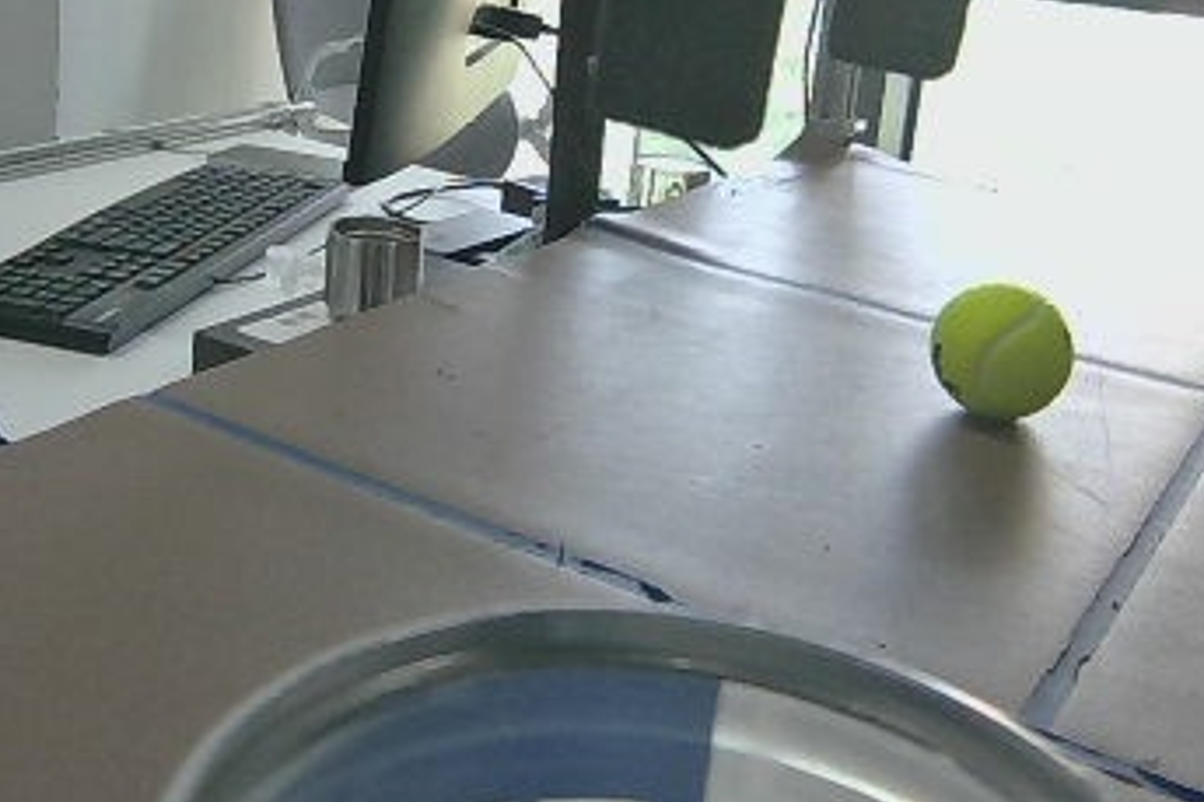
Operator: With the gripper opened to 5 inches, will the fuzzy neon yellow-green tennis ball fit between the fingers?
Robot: yes
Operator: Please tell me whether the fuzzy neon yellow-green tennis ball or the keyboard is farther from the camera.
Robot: the keyboard
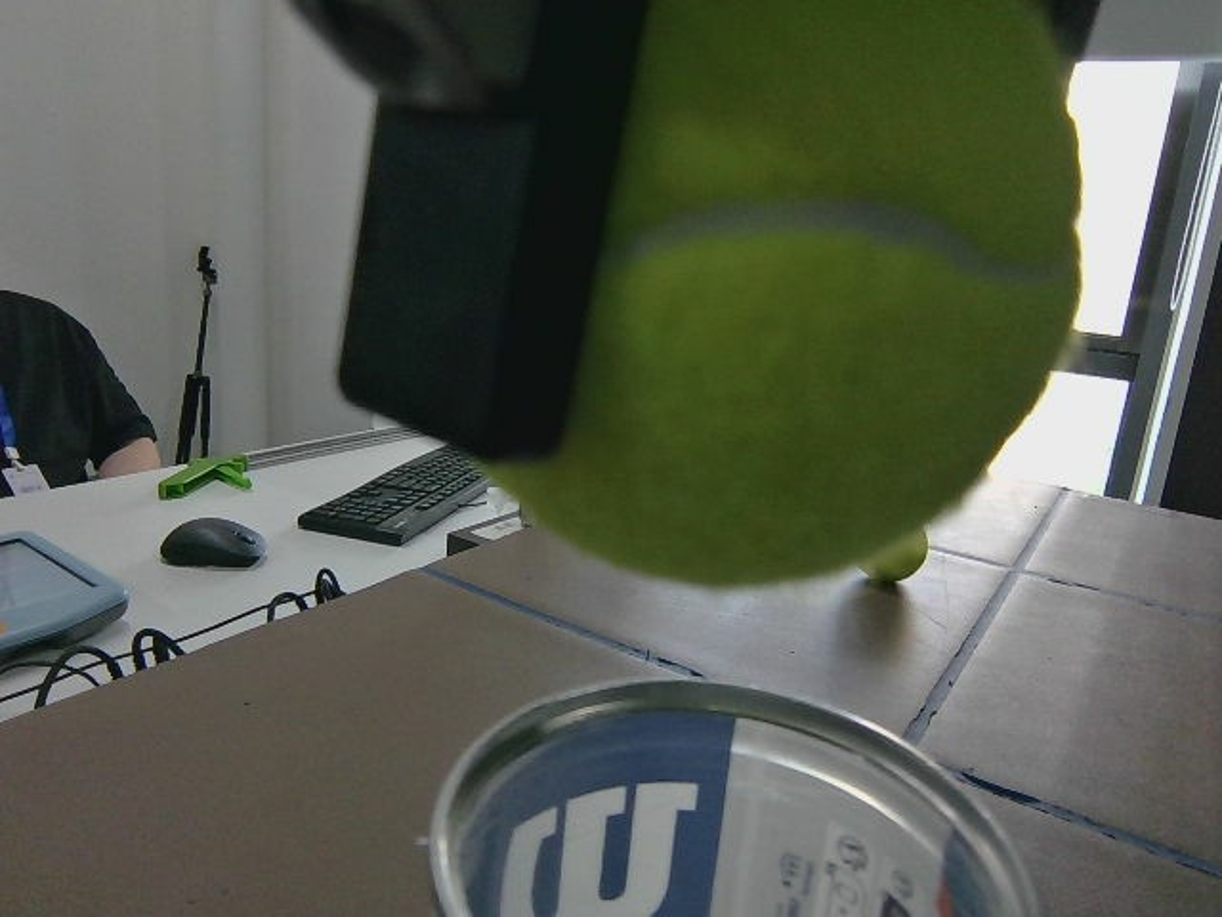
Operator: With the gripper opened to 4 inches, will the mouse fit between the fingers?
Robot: yes
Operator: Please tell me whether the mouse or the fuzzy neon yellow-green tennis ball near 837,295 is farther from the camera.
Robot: the mouse
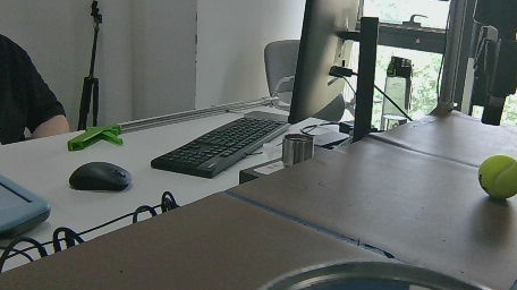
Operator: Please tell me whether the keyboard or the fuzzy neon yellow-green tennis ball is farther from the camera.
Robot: the keyboard
